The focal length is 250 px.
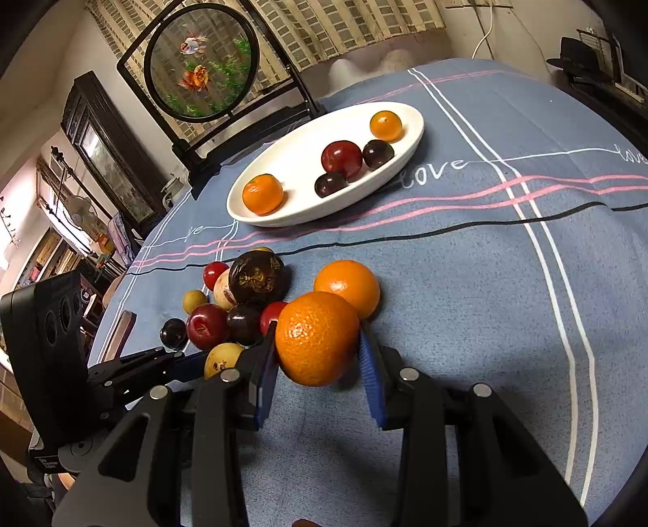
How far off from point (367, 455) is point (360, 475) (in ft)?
0.038

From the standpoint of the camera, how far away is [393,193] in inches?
7.81

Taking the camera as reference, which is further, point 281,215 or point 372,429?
point 281,215

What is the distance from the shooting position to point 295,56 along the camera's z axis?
719mm

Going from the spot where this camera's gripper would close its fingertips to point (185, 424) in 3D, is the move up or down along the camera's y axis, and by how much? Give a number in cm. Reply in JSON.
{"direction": "down", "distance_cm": 1.8}

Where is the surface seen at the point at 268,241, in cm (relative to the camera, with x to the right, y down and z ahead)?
(-5.3, -2.4, 24.9)

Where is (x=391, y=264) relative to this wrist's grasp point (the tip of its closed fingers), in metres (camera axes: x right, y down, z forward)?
(0.045, -0.037, 0.031)

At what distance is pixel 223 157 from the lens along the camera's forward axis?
537 mm

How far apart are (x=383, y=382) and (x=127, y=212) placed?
2.133 m

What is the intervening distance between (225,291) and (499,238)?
206 millimetres

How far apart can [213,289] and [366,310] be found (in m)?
0.160

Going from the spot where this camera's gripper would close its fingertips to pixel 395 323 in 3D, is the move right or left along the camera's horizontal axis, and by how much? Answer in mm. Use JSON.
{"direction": "right", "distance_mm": 41}

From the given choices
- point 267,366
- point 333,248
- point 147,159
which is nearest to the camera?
point 267,366

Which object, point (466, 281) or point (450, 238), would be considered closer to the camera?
point (466, 281)

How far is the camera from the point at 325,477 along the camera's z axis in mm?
94

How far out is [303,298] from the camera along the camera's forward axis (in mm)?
114

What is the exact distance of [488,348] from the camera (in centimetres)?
9.9

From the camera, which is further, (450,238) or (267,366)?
(450,238)

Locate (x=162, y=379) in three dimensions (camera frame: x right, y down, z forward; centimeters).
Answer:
(-11.0, 8.0, 13.5)

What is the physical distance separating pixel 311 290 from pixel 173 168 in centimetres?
169.9

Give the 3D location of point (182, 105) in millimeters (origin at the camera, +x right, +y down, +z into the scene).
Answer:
(-327, -376, 430)

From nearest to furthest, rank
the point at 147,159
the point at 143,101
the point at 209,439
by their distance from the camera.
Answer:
the point at 209,439, the point at 143,101, the point at 147,159

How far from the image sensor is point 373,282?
5.44 inches

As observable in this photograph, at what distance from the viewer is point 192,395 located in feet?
0.228

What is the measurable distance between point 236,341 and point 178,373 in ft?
0.169

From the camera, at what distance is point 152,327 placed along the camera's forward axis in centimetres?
26.7

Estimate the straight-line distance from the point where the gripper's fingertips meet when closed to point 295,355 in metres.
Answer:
0.034
